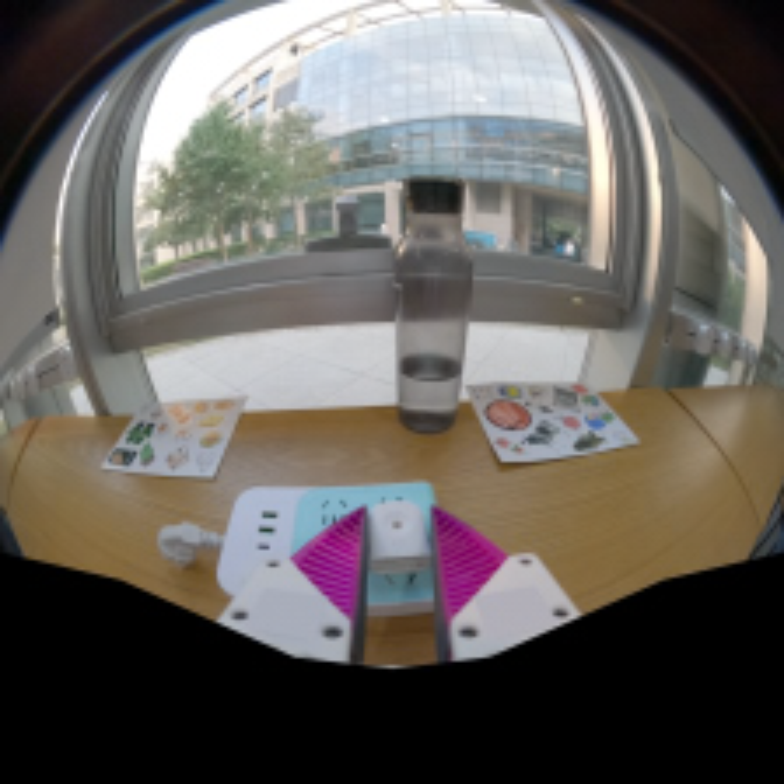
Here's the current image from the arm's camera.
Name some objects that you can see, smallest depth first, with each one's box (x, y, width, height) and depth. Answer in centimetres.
1. white power plug: [158, 522, 66, 45]; 16.1 cm
2. blue and white power strip: [217, 483, 217, 133]; 19.4 cm
3. clear water bottle: [396, 178, 76, 256]; 23.6 cm
4. sticker sheet: [102, 396, 143, 84]; 30.7 cm
5. sticker sheet: [466, 382, 174, 80]; 33.8 cm

